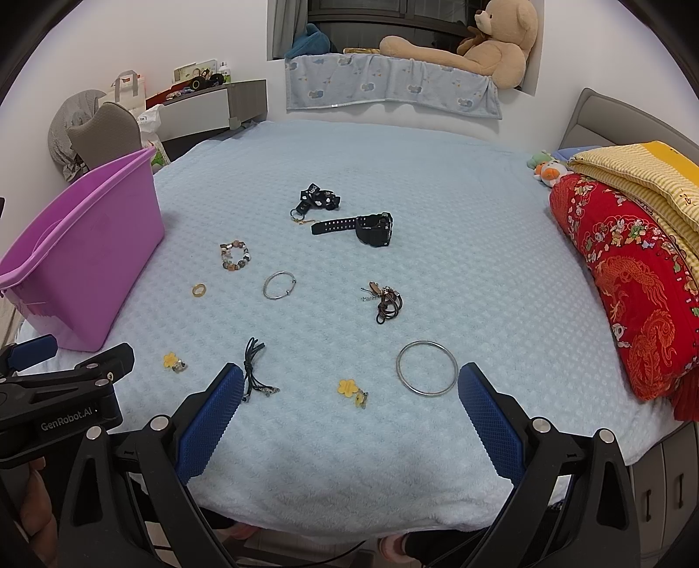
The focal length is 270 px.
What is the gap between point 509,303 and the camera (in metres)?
0.36

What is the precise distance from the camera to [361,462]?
8.45 inches

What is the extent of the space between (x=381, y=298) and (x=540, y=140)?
1628 millimetres

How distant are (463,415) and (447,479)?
0.239 ft

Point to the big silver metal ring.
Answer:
[427, 368]

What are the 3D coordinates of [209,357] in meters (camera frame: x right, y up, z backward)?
(-0.167, -0.069, -0.280)

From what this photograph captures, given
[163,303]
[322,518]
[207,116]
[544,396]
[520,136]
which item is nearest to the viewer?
[322,518]

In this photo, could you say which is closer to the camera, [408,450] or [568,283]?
[408,450]

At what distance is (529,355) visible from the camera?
0.30m

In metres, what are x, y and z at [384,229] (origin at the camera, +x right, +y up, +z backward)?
(0.053, 0.110, -0.416)

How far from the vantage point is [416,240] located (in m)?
0.46

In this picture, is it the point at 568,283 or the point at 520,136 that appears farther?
the point at 520,136

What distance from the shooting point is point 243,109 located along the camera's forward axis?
3.028 feet

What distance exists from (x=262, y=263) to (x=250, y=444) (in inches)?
10.47

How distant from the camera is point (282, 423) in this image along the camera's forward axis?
237 millimetres

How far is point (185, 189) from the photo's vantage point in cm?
59.1

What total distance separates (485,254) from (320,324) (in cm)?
32.6

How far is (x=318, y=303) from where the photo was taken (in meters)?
0.34
